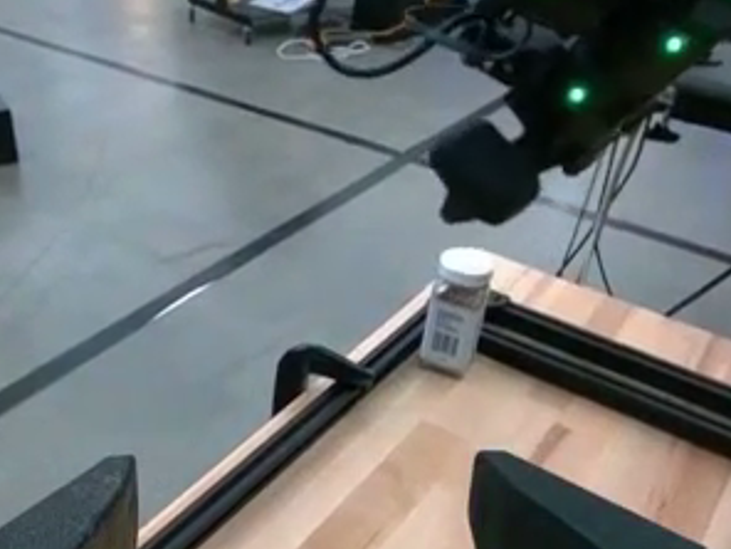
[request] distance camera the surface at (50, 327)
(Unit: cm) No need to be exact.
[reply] About 215 cm.
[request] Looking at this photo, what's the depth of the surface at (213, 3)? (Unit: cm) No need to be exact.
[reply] About 479 cm.
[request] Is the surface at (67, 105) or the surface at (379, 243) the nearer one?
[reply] The surface at (379, 243).
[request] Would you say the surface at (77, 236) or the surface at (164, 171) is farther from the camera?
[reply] The surface at (164, 171).
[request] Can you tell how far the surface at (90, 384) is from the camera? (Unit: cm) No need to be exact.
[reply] About 196 cm.
